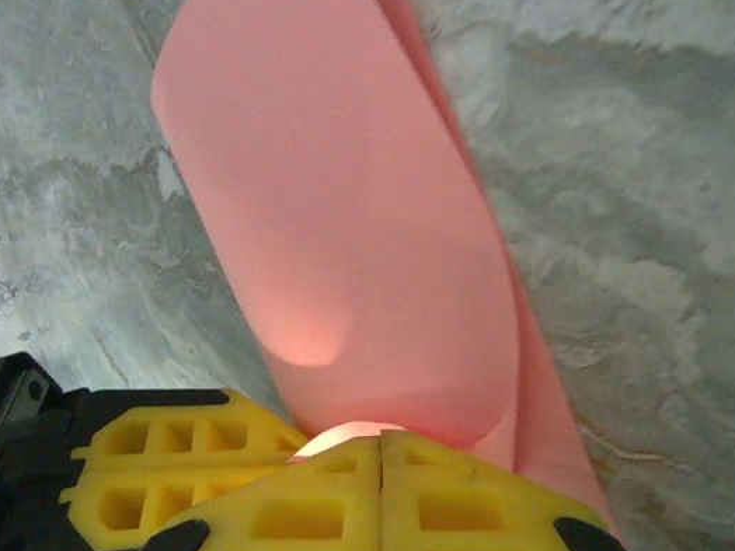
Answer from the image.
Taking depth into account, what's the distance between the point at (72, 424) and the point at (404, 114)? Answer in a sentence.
That's roughly 11.9 cm.
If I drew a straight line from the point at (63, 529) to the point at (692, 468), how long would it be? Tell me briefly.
12.6 cm or so.
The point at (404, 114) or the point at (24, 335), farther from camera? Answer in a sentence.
The point at (24, 335) lies farther out.
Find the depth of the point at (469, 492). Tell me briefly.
Roughly 7.2 cm from the viewpoint.
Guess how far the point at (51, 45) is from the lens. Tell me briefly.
About 26.7 cm.
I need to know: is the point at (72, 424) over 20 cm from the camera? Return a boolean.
False
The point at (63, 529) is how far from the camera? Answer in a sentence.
It's 12.4 cm away.
